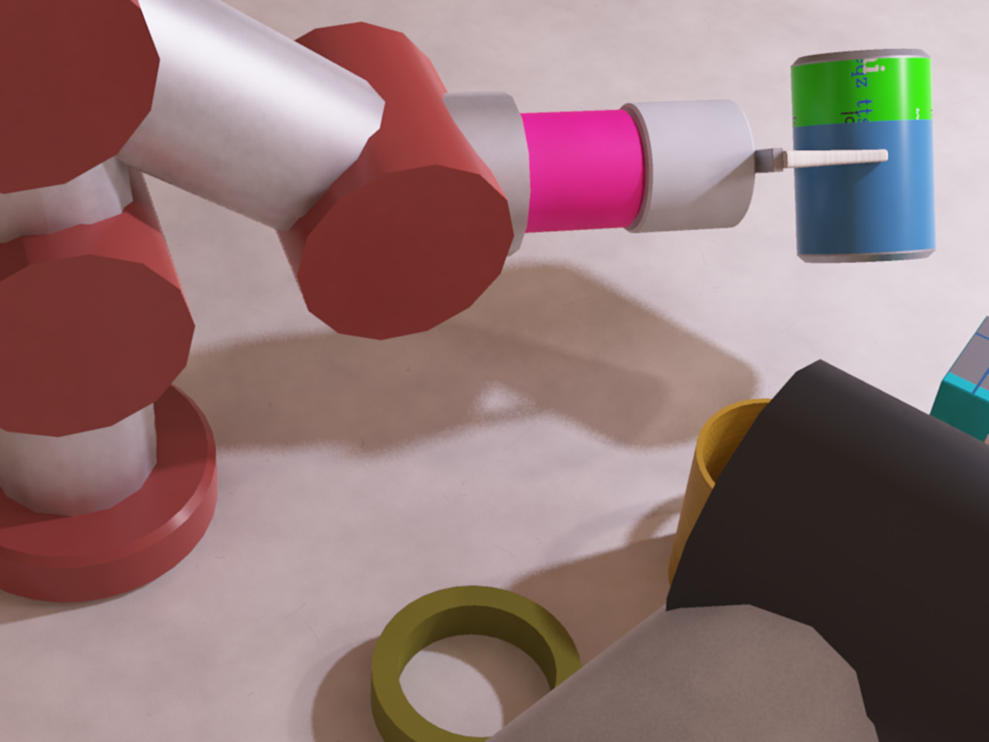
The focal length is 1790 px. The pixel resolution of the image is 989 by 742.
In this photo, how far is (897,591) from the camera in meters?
0.39

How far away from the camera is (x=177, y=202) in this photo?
1114 mm

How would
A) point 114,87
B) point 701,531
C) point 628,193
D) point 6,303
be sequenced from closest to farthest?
point 701,531, point 114,87, point 6,303, point 628,193

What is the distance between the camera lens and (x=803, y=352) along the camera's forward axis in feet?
3.48

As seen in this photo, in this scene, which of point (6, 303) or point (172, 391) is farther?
point (172, 391)

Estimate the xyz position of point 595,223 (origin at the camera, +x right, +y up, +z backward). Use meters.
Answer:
(0.051, 0.075, -0.912)

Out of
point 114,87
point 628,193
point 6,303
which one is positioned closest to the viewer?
point 114,87

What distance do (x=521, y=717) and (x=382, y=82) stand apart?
1.625ft

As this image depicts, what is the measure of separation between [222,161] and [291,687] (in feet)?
0.85

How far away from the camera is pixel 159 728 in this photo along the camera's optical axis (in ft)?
2.77

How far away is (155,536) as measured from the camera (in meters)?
0.88

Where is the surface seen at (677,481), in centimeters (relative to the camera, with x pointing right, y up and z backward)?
(10.1, -6.0, -98.1)

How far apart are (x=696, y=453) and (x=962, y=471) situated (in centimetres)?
46.7

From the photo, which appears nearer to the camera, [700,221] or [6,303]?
[6,303]

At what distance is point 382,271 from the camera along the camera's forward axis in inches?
33.69

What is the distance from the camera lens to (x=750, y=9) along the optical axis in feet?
4.31

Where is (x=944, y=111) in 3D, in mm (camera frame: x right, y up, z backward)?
(312, 180, -1242)

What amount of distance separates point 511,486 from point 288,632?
15.2 cm

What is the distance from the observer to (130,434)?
87.2 centimetres

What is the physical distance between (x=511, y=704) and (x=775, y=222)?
1.356ft

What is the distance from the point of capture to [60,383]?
0.80 m

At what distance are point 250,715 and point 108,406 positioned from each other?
164mm

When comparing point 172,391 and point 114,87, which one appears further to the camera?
point 172,391
